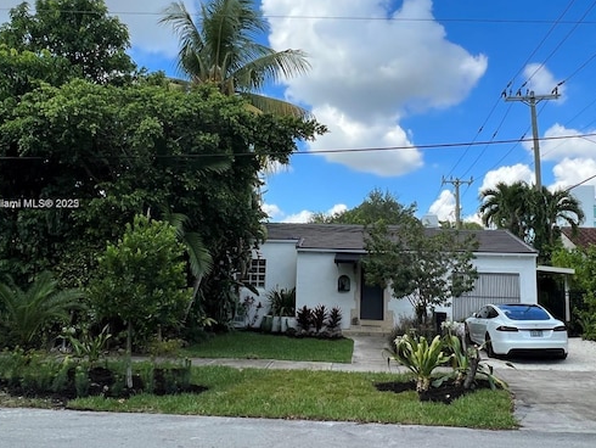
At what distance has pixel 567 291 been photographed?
19.2 m

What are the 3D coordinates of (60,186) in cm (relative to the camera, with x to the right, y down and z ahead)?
(-593, -93, 1364)

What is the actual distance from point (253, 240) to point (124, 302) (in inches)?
412

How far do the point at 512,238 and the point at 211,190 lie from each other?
13184mm

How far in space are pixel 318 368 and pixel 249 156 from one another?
6.35 metres

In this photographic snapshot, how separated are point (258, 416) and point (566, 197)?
22.9 m

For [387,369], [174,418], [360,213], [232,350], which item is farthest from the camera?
[360,213]

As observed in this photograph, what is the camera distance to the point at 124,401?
7793mm

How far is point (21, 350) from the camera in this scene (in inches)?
364

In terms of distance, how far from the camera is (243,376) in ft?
32.3

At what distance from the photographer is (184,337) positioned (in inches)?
560

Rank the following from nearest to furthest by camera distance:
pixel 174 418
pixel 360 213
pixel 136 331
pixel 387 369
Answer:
pixel 174 418 → pixel 136 331 → pixel 387 369 → pixel 360 213

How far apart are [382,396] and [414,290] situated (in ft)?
17.8

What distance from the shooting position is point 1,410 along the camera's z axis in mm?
7360

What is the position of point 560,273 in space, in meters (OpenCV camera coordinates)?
(9.53, 1.79, 19.50)

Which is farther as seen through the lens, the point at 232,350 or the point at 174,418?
the point at 232,350

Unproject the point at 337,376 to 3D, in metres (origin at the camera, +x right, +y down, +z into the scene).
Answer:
(0.73, 2.80, 10.04)

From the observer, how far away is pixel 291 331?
17508 millimetres

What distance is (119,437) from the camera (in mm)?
6106

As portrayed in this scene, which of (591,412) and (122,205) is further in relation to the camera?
(122,205)

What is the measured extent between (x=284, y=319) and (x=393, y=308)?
13.3 feet

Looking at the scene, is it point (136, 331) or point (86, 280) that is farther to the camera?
point (86, 280)

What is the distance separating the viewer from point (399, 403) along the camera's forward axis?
781cm
